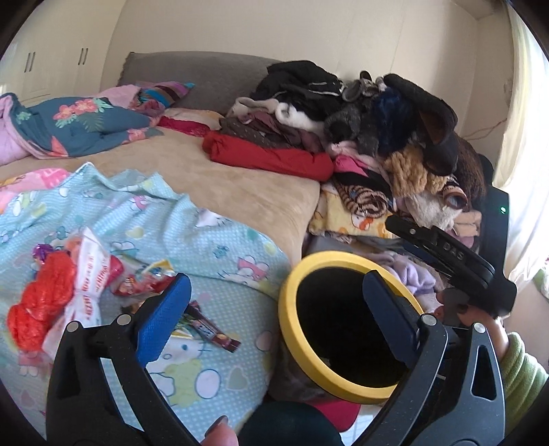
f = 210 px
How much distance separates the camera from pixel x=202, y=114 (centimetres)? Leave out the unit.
121.6

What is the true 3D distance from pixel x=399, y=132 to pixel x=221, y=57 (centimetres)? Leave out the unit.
139.8

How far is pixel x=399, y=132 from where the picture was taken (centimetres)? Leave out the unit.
70.7

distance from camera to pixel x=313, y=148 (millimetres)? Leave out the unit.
895

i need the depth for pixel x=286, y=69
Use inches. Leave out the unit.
36.7

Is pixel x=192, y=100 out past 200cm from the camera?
no

